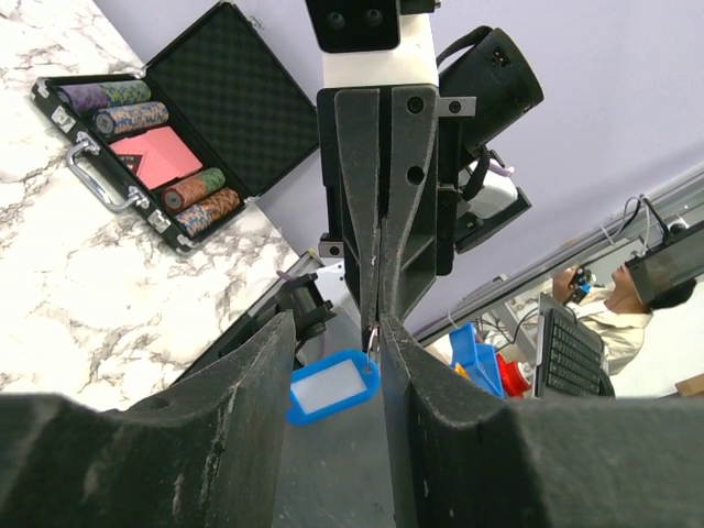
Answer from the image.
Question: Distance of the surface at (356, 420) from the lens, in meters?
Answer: ~0.78 meters.

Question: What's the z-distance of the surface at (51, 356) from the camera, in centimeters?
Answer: ~44 centimeters.

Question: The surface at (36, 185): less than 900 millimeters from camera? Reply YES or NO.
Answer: YES.

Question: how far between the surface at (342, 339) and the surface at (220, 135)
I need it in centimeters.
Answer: ~46 centimeters.

